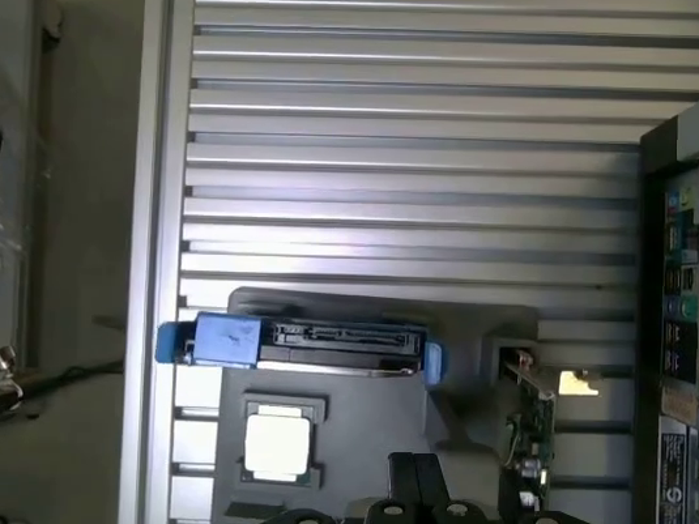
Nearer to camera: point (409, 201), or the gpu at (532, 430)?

The gpu at (532, 430).

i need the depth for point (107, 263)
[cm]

123.1 centimeters.

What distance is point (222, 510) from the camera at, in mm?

356 millimeters.

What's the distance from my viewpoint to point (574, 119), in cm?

36.7 centimeters.

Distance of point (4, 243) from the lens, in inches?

45.2 inches.

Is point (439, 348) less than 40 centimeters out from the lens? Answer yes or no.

Yes.

